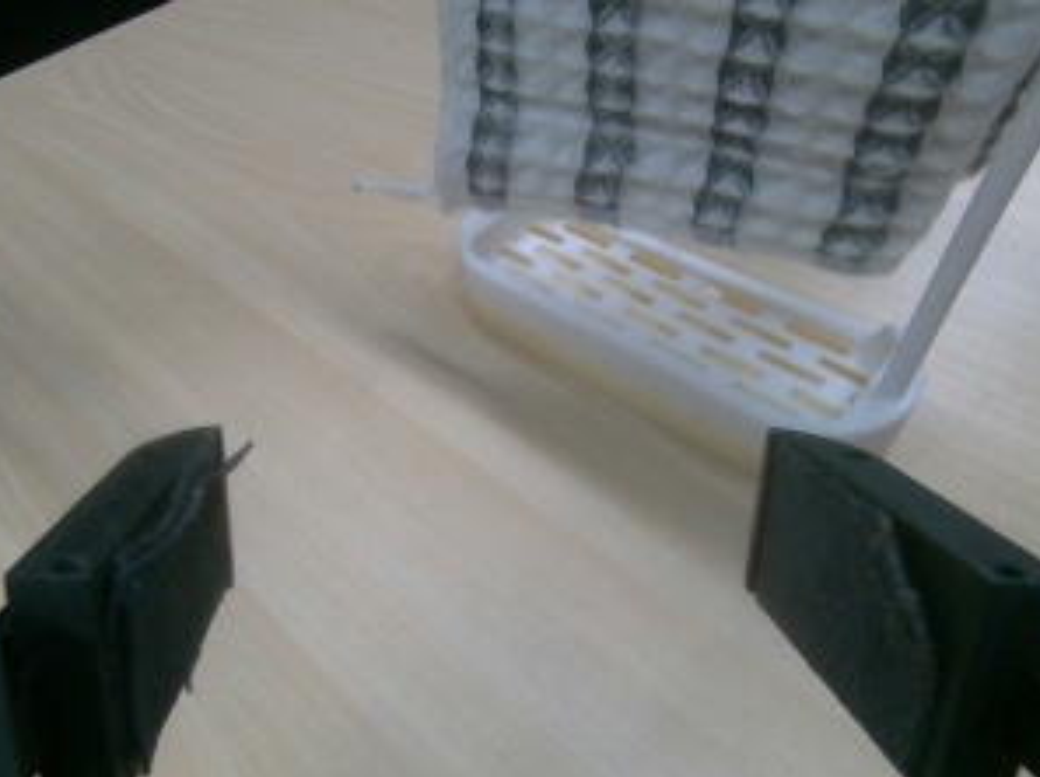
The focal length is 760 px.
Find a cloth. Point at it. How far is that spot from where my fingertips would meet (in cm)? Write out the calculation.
Where the fingertips would meet: at (479, 464), depth: about 11.2 cm
Cloth: at (744, 124), depth: about 18.9 cm
Ahead = object depth - fingertip depth = 18.9 - 11.2 = 7.7 cm
Right of the fingertips: about 7.2 cm
Down from the fingertips: about -8.0 cm
Straight-line distance = sqrt(ahead^2 + right^2 + down^2) = sqrt(7.7^2 + 7.2^2 + (-8.0)^2) = 13.2 cm
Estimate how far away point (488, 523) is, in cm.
23.4
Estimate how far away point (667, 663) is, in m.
0.200
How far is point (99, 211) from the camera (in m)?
0.374
